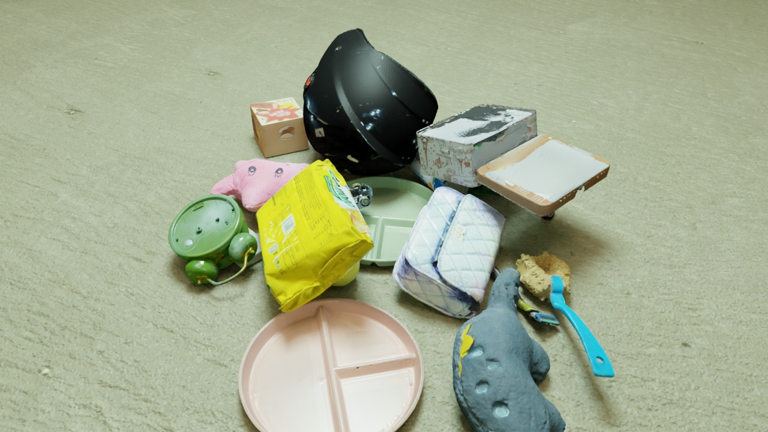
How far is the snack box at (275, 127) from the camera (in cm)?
112.3
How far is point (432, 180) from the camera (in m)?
0.976
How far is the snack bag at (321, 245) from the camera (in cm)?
80.1
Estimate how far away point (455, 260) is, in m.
0.786
